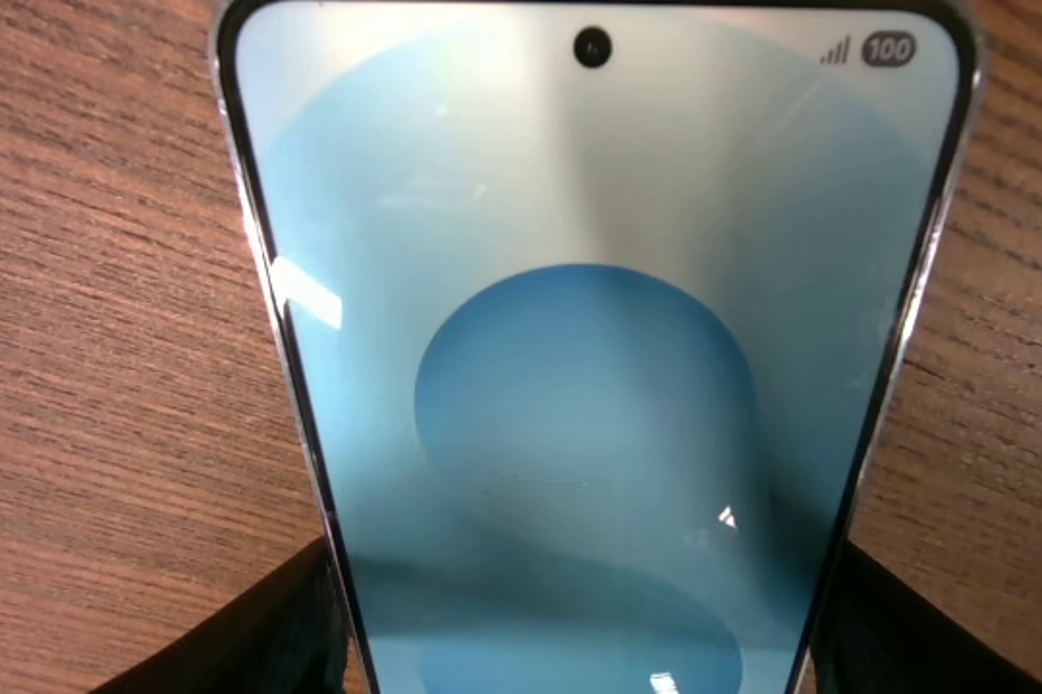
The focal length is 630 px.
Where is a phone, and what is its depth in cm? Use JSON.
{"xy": [595, 201], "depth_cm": 6.3}
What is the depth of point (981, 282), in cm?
7.5
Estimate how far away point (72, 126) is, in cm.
6.6
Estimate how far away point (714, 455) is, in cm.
7.4
